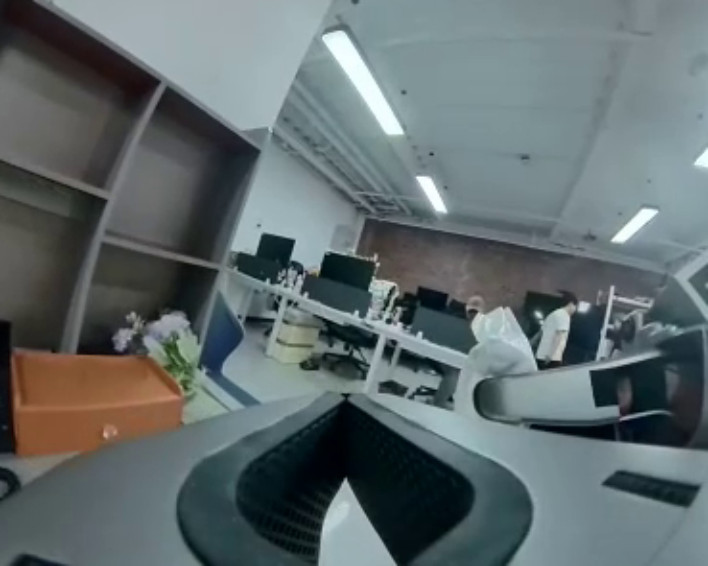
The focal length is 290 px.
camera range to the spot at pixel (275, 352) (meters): 3.0
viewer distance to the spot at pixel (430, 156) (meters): 3.3
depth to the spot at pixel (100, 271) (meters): 0.5
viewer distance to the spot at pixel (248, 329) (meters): 3.8
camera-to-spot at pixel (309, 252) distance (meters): 4.8
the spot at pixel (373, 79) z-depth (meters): 1.7
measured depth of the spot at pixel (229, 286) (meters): 3.6
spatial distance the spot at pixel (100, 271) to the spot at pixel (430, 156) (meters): 3.6
